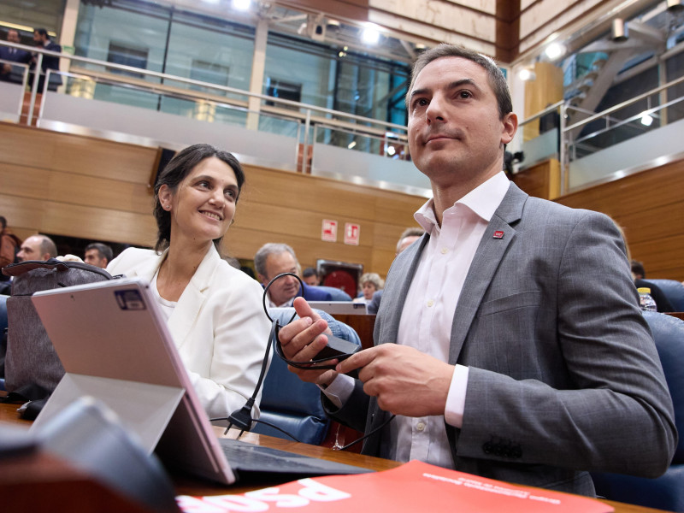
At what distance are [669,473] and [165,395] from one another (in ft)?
3.27

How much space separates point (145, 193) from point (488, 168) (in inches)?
236

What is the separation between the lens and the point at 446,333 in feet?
3.66

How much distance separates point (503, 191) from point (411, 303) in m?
0.35

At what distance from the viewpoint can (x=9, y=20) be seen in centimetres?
809

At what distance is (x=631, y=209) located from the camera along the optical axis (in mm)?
6199

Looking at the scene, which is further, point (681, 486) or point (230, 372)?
point (230, 372)

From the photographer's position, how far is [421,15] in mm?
8078

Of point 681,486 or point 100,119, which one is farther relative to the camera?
point 100,119

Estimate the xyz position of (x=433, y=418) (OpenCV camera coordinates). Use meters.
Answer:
(0.19, 0.33, 1.06)

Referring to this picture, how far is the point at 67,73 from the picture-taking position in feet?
20.4

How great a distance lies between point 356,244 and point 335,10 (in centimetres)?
350

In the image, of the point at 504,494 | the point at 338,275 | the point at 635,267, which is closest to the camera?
the point at 504,494

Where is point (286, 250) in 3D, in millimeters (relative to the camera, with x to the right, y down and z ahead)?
(-471, -55, 4480)

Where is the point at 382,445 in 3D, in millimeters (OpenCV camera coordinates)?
(90, 422, 1167)

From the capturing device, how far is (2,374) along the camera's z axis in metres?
1.99

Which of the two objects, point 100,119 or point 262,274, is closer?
point 262,274

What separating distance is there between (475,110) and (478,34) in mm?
7816

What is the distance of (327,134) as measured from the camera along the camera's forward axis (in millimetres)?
7066

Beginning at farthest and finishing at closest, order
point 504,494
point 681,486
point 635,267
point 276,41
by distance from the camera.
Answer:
point 276,41
point 635,267
point 681,486
point 504,494

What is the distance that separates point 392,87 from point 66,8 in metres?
5.86

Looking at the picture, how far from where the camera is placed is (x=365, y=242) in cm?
734

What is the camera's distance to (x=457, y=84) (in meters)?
1.28
